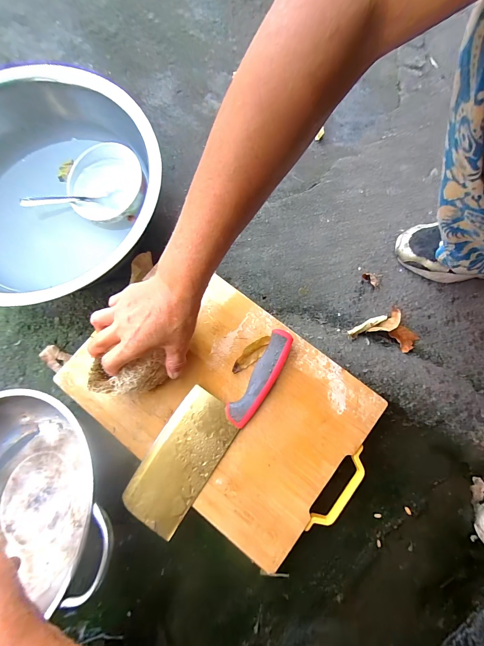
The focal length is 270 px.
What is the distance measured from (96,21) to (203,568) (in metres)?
0.993

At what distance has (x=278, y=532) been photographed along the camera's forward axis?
338 mm

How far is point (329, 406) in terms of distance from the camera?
0.368 m

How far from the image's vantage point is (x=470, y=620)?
354mm

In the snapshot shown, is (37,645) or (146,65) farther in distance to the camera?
(146,65)

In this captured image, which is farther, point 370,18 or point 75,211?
point 75,211

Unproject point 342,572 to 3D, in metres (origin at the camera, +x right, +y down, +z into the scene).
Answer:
(0.139, 0.343, 0.373)

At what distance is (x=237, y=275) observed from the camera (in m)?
0.457

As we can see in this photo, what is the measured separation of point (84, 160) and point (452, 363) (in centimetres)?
65.8

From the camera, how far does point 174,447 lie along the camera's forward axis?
1.162ft

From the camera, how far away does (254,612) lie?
36.1cm

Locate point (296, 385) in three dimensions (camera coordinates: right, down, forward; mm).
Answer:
(75, 86, 372)

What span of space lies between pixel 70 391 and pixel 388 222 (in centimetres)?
56.8

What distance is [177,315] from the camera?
258mm

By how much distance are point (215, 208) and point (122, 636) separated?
53.4cm

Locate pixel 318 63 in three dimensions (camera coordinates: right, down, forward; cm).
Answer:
(4.0, -13.7, 14.3)

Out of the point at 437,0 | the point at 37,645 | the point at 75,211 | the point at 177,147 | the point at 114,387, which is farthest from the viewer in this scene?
the point at 177,147

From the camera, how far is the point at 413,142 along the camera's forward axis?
1.642 feet

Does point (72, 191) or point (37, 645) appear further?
point (72, 191)

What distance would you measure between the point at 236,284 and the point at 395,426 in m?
0.324

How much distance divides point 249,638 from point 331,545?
0.157m

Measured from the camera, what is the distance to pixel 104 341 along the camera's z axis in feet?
0.941

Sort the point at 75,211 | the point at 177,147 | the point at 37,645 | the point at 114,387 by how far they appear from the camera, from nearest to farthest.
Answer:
the point at 37,645, the point at 114,387, the point at 75,211, the point at 177,147
